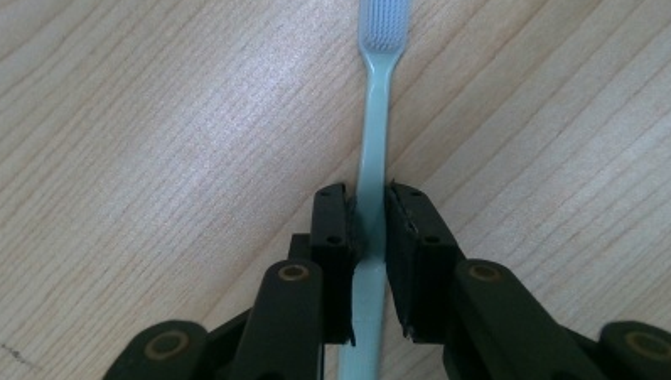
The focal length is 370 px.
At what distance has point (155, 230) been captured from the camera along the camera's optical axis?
0.112 m

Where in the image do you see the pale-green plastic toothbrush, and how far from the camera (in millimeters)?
(376,119), 100 millimeters

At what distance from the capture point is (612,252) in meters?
0.109

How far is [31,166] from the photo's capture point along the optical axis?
0.356 ft

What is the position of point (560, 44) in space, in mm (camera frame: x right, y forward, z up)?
(59, 96, 38)

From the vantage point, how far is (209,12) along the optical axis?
9.6cm

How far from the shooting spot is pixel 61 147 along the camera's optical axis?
0.107 m

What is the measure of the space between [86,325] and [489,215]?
5.39 inches

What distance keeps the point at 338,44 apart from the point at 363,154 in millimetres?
30

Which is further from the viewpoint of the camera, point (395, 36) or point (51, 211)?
point (51, 211)

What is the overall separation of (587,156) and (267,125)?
90mm

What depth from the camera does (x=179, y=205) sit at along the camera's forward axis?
110 millimetres

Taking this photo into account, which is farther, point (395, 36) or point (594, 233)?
point (594, 233)

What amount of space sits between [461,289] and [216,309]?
8.4 centimetres

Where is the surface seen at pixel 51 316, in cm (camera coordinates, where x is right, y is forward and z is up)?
(-9.7, 12.2, -4.3)

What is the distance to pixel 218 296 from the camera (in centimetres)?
11.7

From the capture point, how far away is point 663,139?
10.1 centimetres

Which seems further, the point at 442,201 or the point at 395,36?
the point at 442,201
